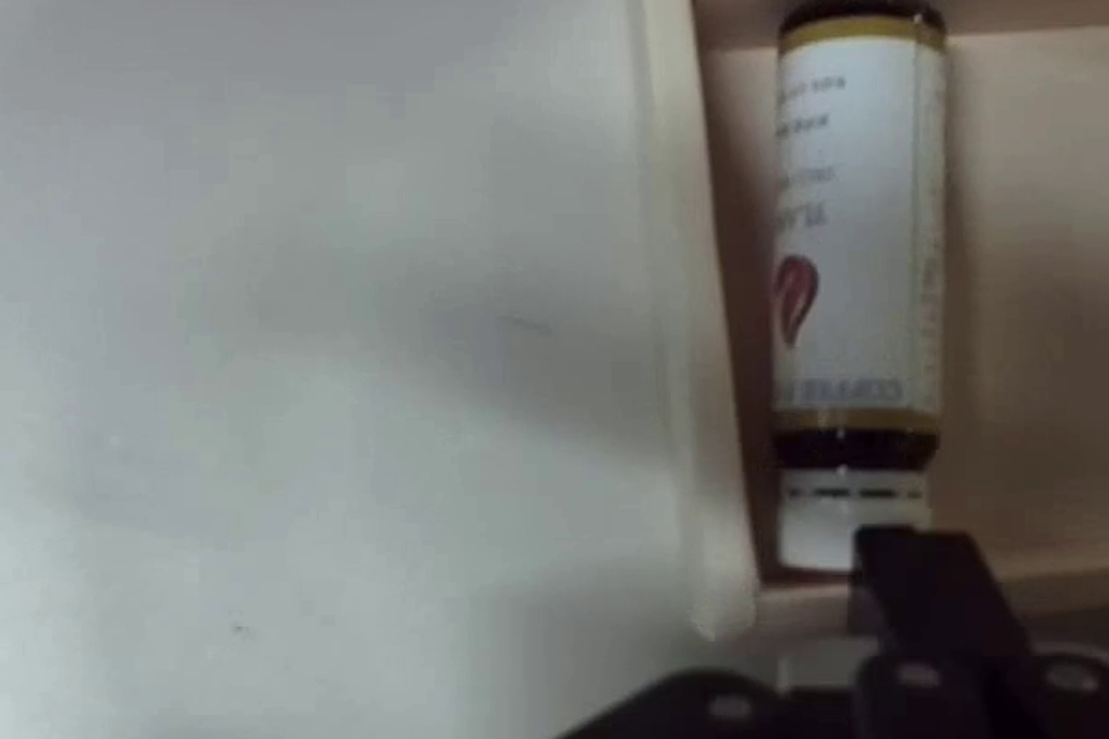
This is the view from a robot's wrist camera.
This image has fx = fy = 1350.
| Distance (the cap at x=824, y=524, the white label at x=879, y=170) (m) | 0.051 |
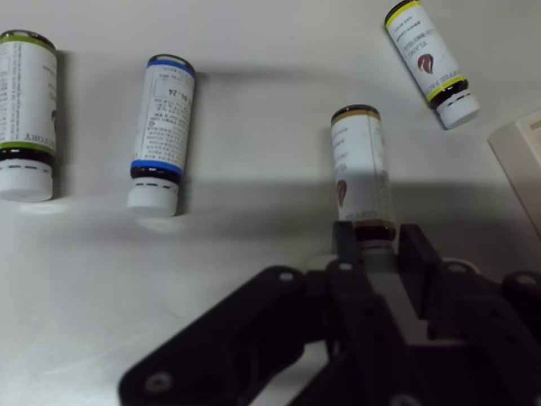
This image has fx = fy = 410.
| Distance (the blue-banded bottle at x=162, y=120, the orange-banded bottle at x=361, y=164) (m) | 0.094 |
